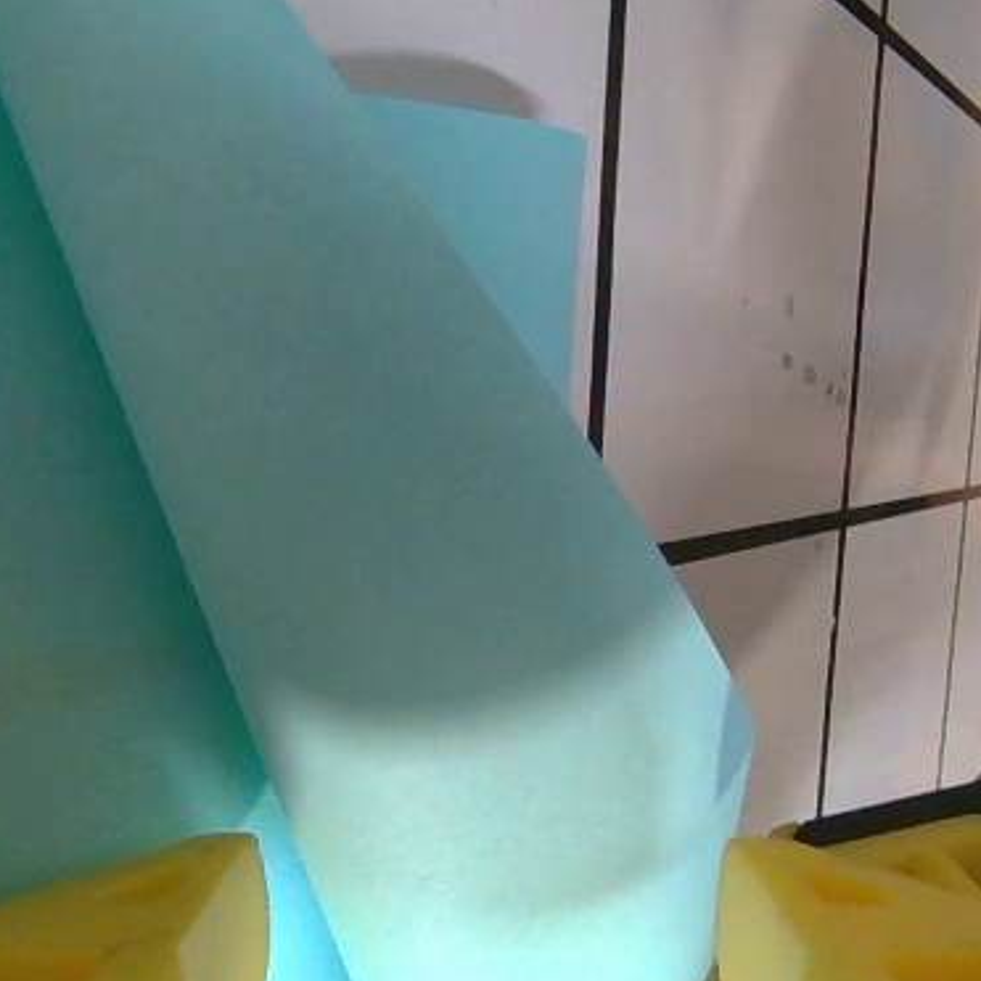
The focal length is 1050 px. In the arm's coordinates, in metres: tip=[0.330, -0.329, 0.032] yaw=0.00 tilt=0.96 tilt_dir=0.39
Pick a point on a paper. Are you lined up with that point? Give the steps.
Paper: at (30, 395)
Spot straight below the gripper: (306, 818)
Gap right in the image: about -0.027 m
Gap up in the image: about 0.045 m
Image right, in the arm's axes = (cos(yaw), sin(yaw)) = (cos(0.00), sin(0.00)) = (1.000, 0.000)
Image up, in the arm's axes = (-sin(yaw), cos(yaw)) = (0.000, 1.000)
Move = gap right * image right + gap up * image up = -0.027 * (1.000, 0.000) + 0.045 * (0.000, 1.000) = (-0.027, 0.045) m
New position = tip + move = (0.330, -0.329) + (-0.027, 0.045) = (0.303, -0.284) m
Distance to move = sqrt((-0.027)^2 + 0.045^2) = 0.052 m
Lined up (within 0.02 m)? 0.052 >= 0.02, so no
